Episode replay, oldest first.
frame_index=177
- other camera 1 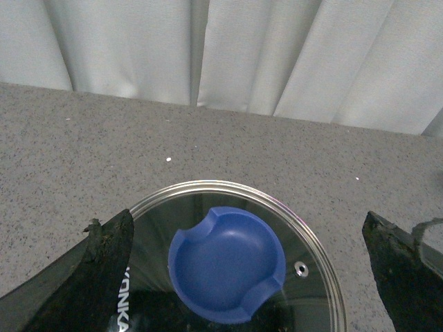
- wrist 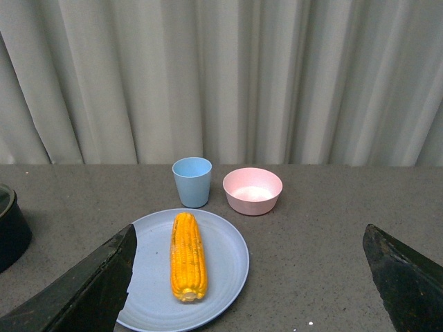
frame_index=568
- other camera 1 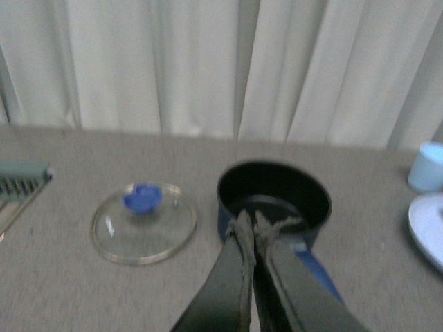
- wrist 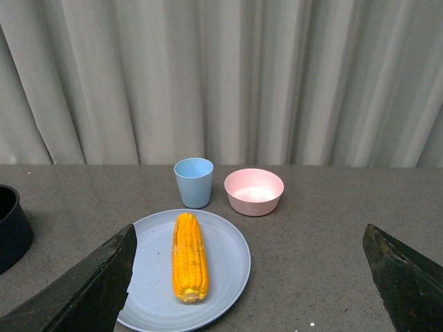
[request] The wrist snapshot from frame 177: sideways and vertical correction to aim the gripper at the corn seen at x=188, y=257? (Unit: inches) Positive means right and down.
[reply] [-2.2, 9.1]
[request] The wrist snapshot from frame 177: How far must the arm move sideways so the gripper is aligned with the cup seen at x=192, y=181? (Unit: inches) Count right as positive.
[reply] -2.6
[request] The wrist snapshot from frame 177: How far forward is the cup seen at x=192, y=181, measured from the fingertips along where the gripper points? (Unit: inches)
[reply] 14.2
